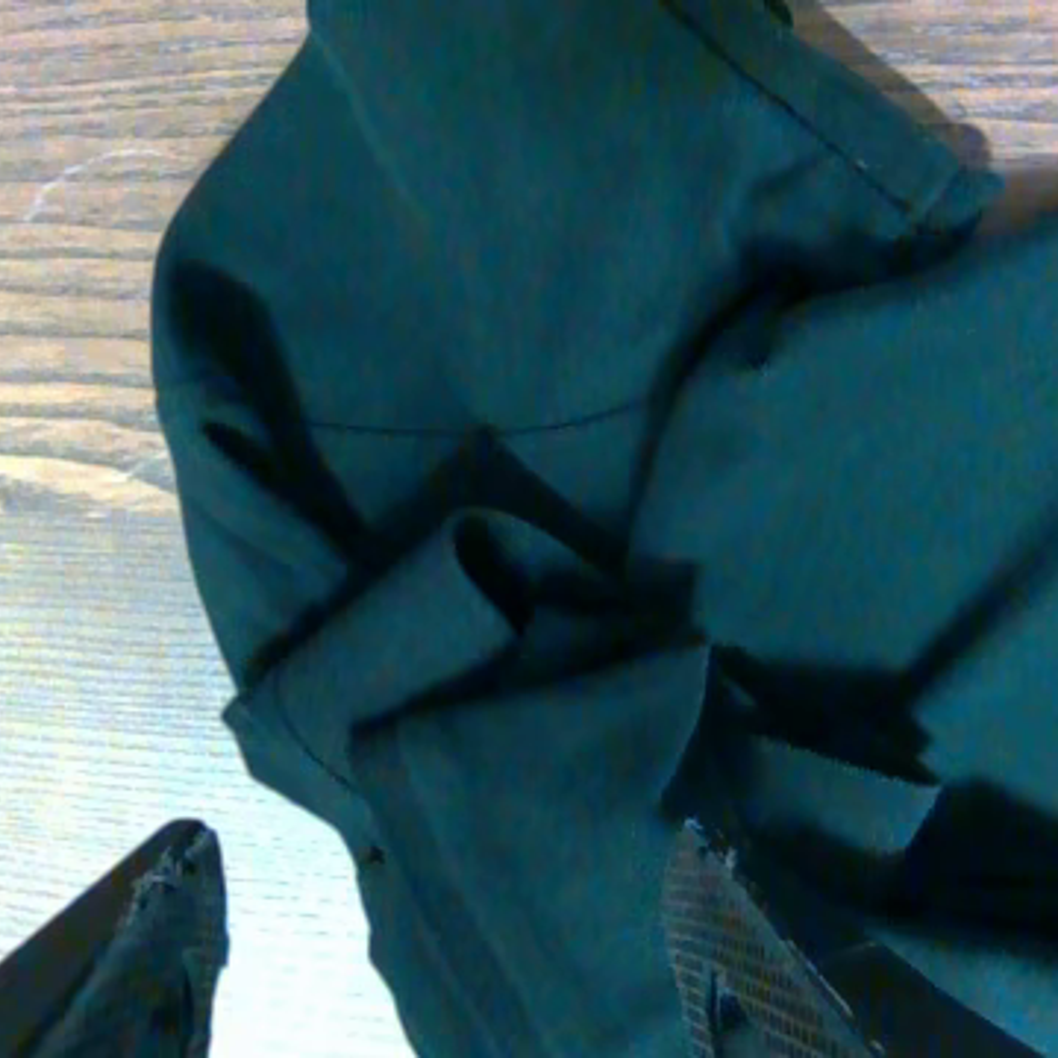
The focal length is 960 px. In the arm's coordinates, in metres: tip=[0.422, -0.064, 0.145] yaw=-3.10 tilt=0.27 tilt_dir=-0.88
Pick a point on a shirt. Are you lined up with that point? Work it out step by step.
Shirt: at (501, 589)
Going straight down, the gripper lands at: (538, 537)
Offset right in the image ≈ -0.008 m
Offset up in the image ≈ -0.012 m
Image right, in the arm's axes = (cos(yaw), sin(yaw)) = (cos(-3.10), sin(-3.10)) = (-0.999, -0.042)
Image up, in the arm's axes = (-sin(yaw), cos(yaw)) = (0.042, -0.999)
Move = offset right × image right + offset up × image up = -0.008 × (-0.999, -0.042) + (-0.012) × (0.042, -0.999) = (0.007, 0.012) m
New position = tip + move = (0.422, -0.064) + (0.007, 0.012) = (0.429, -0.052) m
Distance to move = √(0.007² + 0.012²) = 0.014 m
Lined up (within 0.02 m)? 0.014 < 0.02, so yes
